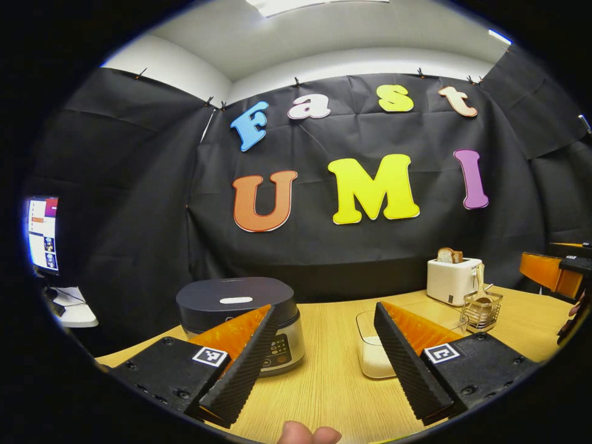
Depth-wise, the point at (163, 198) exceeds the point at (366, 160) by 124 millimetres.
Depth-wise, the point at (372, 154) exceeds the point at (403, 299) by 115 millimetres.
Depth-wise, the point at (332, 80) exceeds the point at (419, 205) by 225 millimetres.
